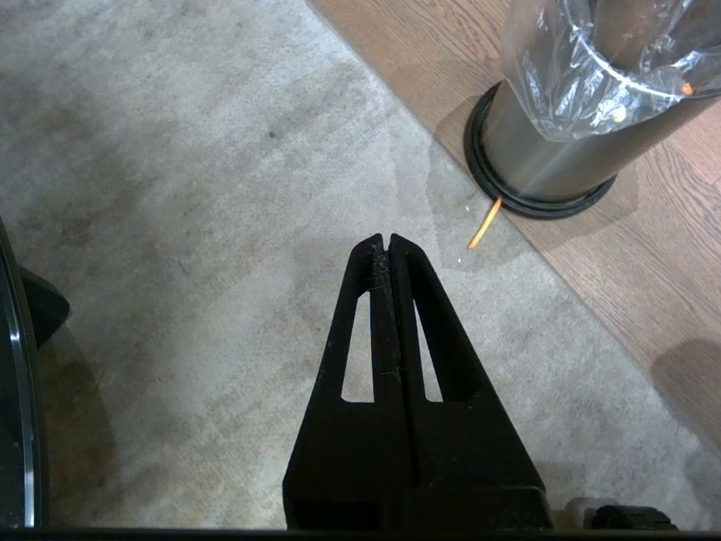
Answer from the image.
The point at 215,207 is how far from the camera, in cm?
73.4 centimetres
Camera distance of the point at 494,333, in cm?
70.5 centimetres
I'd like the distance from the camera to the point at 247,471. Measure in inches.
25.7 inches
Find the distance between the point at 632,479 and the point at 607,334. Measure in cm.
19.8 centimetres
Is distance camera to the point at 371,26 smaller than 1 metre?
yes
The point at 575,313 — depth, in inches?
28.1 inches
